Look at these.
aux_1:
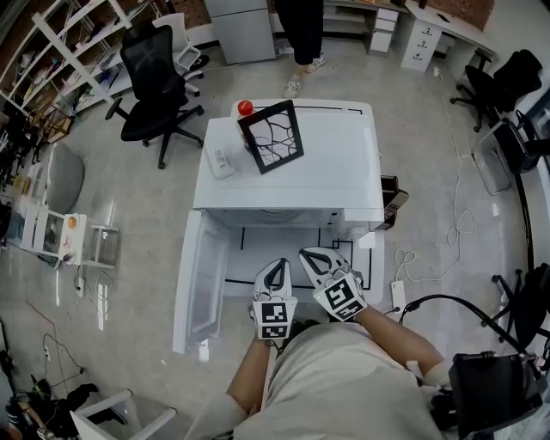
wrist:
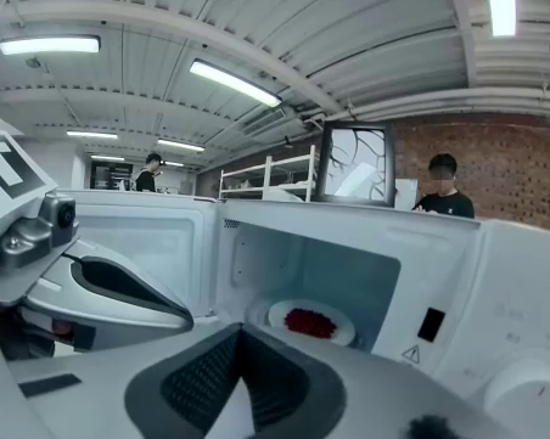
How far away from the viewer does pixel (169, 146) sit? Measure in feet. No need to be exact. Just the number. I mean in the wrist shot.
12

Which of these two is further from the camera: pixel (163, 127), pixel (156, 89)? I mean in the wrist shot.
pixel (163, 127)

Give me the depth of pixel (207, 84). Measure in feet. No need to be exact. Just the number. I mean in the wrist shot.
7

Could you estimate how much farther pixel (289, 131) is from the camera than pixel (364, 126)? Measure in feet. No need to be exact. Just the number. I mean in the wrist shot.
9

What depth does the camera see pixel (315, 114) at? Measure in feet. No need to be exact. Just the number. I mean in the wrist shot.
9

